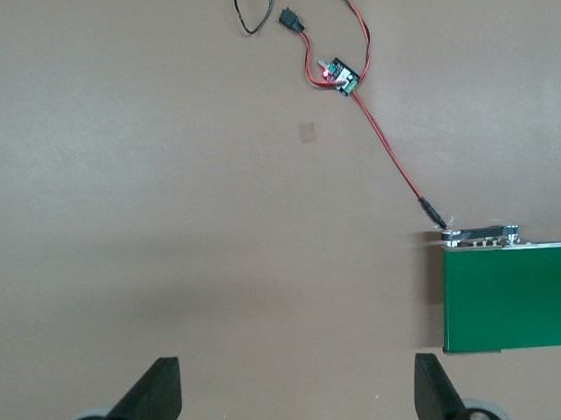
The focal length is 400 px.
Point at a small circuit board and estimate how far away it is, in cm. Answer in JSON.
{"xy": [336, 73], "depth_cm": 58.2}
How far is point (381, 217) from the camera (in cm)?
61.8
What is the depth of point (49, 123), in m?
0.59
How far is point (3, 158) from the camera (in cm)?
59.1
